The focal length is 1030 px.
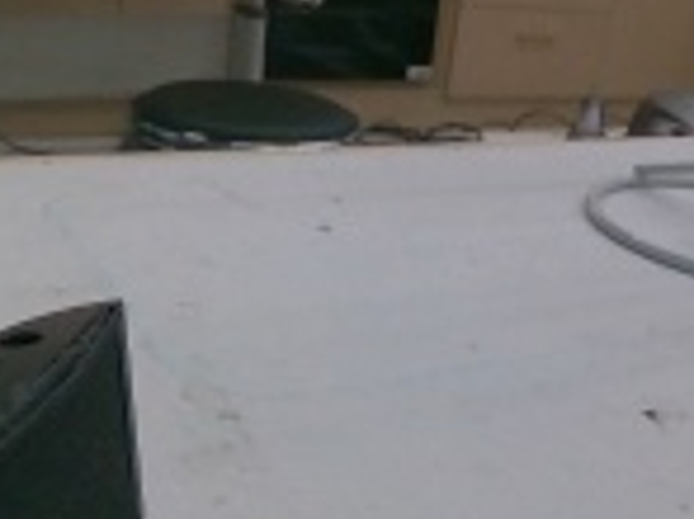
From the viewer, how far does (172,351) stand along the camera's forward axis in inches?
11.58

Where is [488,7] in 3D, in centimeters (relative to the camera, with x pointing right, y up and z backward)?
(38.5, 67.7, -277.7)

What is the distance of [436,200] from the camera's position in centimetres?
46.1

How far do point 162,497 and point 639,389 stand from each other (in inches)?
5.89

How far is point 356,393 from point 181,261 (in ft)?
0.343

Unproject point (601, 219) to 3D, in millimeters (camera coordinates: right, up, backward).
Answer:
(113, 18, -448)

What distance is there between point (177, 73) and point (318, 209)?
69.14 inches

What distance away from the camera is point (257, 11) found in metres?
2.107

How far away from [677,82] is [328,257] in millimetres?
2964

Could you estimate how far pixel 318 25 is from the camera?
271.7cm

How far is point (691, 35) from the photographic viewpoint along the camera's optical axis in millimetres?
3068

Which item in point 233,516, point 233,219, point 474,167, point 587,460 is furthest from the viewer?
point 474,167

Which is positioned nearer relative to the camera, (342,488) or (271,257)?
(342,488)

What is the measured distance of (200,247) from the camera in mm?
374

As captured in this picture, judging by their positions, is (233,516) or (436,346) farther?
(436,346)

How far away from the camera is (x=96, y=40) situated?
6.511ft

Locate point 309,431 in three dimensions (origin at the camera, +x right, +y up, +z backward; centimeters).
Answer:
(-0.9, -4.4, -26.0)

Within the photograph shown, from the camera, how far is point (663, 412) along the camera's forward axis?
0.951 feet

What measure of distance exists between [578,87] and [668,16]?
0.352 m

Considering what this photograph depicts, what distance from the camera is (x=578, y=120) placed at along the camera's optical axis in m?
3.006

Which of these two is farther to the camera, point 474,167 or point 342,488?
point 474,167

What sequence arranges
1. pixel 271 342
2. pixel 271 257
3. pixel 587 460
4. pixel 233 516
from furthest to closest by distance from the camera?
pixel 271 257
pixel 271 342
pixel 587 460
pixel 233 516

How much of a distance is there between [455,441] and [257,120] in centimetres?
100.7
